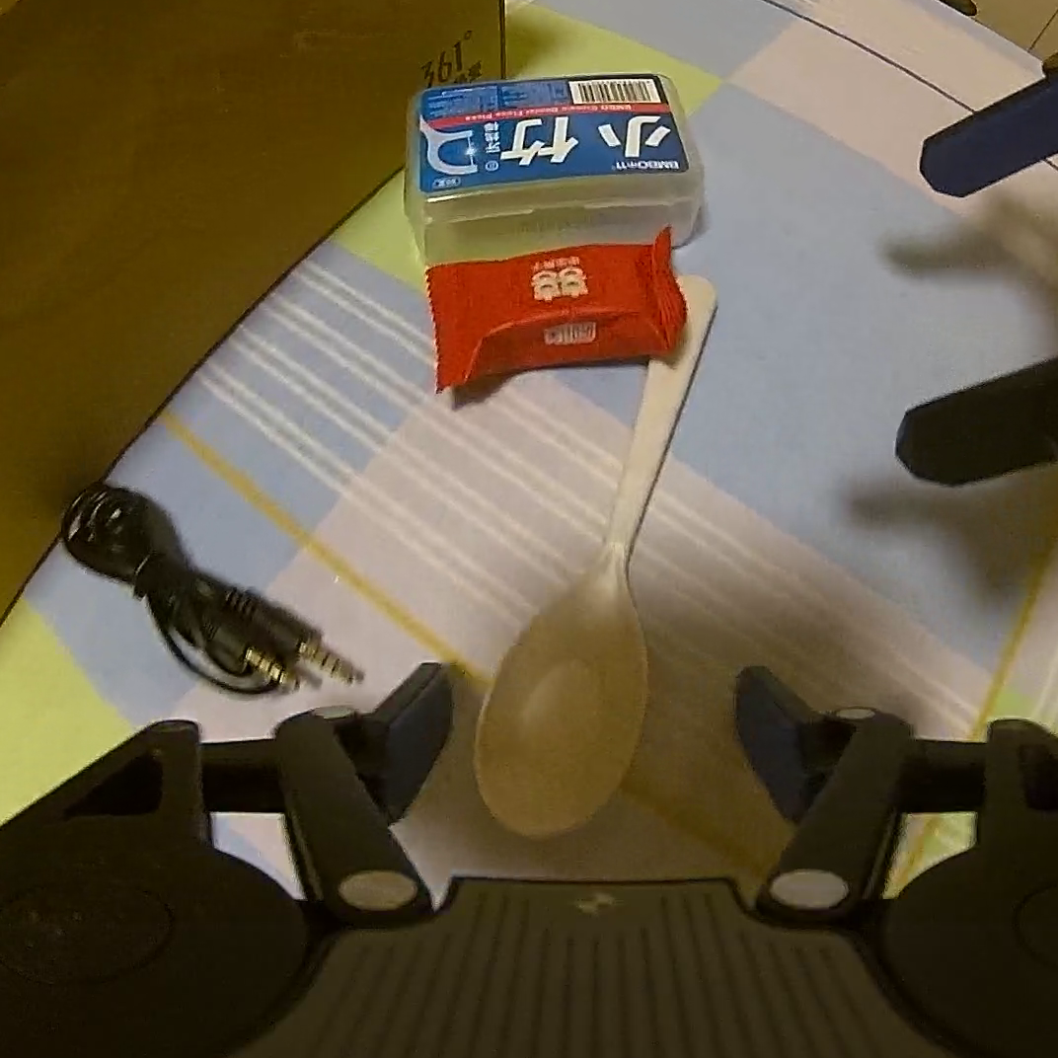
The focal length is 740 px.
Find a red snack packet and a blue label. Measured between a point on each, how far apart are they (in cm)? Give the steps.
Red snack packet: at (561, 307), depth ~ 17.1 cm
Blue label: at (545, 128), depth ~ 17.7 cm
Difference across the image ~ 5.4 cm
Depth difference = 17.7 - 17.1 = 0.6 cm
Straight-line distance = sqrt(difference across the image**2 + depth difference**2) = sqrt(5.4**2 + 0.6**2) = 5.4 cm
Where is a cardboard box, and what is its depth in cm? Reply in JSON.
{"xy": [106, 102], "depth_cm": 10.0}
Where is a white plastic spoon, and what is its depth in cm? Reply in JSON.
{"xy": [566, 703], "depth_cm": 15.9}
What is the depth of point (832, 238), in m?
0.210
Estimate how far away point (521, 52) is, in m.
0.227
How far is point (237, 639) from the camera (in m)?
0.154
